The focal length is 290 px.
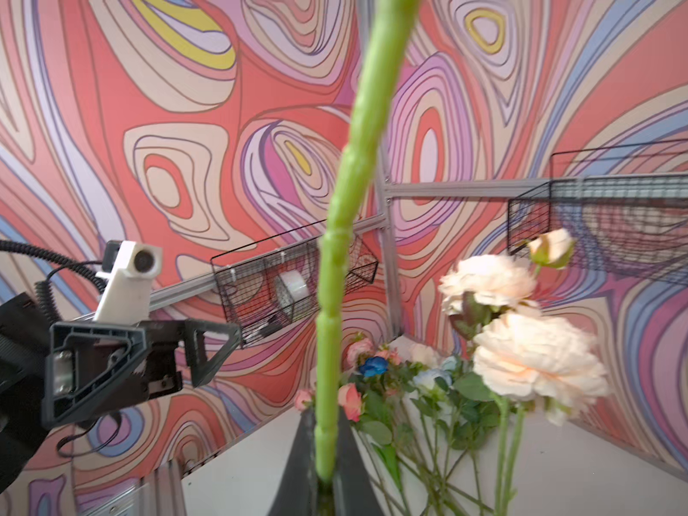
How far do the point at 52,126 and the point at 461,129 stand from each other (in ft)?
2.66

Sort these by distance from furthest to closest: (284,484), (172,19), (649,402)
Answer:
(649,402) > (172,19) > (284,484)

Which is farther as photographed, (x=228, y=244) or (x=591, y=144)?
(x=228, y=244)

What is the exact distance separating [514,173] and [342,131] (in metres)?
0.43

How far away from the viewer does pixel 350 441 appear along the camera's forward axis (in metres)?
0.08

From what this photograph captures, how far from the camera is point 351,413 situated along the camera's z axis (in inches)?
24.90

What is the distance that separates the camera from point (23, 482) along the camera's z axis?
49.5 centimetres

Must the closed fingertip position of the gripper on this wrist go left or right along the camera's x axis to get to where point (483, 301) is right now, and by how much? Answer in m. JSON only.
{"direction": "right", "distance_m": 0.118}

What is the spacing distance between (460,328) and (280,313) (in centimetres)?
49.0

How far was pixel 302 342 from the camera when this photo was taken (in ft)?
2.74

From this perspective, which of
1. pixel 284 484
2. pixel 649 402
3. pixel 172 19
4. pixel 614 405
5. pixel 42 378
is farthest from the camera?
pixel 614 405

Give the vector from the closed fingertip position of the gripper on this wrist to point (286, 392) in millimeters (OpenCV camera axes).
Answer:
(-160, 314, 727)

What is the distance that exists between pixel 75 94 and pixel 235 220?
0.34 meters

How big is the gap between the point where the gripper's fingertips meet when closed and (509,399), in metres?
0.20

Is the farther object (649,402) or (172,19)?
(649,402)

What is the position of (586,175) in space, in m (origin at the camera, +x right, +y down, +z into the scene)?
(0.425, -0.136, 0.552)

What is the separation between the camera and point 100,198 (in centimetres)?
50.4

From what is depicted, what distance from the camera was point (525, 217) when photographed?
64.8cm

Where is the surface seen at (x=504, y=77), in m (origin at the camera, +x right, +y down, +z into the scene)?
(0.315, -0.337, 0.606)

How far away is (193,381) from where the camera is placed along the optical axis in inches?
11.14

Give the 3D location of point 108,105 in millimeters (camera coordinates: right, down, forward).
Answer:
(-434, -263, 492)

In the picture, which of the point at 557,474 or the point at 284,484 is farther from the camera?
the point at 557,474

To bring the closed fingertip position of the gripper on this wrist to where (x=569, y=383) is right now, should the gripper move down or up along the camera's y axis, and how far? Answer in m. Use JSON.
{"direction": "down", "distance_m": 0.026}

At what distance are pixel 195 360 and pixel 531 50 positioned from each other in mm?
727

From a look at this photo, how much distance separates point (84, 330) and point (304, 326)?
0.65 meters

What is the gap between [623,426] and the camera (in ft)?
1.99

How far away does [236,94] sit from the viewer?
62.5 centimetres
